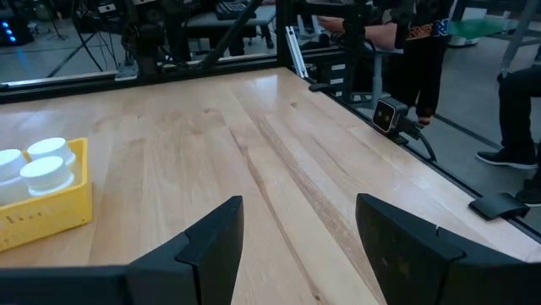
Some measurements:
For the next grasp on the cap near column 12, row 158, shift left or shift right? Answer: left
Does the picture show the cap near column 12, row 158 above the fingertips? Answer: yep
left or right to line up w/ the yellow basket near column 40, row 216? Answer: left
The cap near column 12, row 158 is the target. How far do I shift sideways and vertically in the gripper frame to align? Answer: left by 28.4 centimetres, then down by 4.4 centimetres
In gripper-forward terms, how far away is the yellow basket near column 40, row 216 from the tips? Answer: 13.3 centimetres
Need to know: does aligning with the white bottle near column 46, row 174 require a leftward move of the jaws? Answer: yep
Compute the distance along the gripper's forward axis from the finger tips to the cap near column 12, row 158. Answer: 16.8 centimetres
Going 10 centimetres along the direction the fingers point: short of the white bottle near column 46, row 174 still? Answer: yep
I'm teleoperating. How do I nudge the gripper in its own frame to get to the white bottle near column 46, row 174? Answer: left by 23.0 centimetres, then down by 5.1 centimetres, then forward by 14.3 centimetres
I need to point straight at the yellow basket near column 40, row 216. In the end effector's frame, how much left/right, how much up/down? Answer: left by 24.0 centimetres, then down by 9.2 centimetres
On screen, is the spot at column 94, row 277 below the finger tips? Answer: yep
